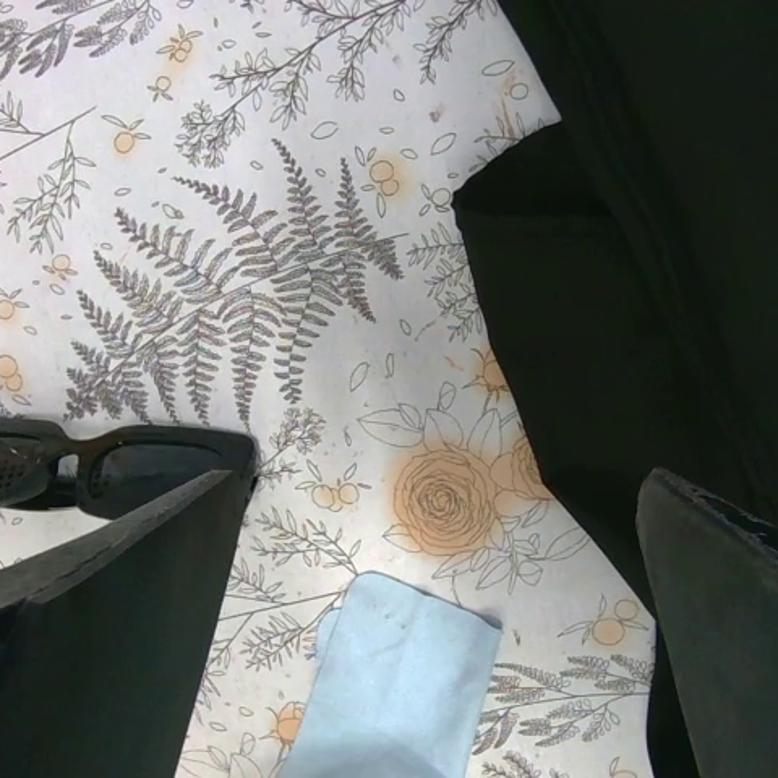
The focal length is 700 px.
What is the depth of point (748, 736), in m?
0.096
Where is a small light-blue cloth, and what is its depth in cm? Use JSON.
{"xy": [406, 647], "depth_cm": 27.5}
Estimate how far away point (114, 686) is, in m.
0.093
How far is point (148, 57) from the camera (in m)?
0.269
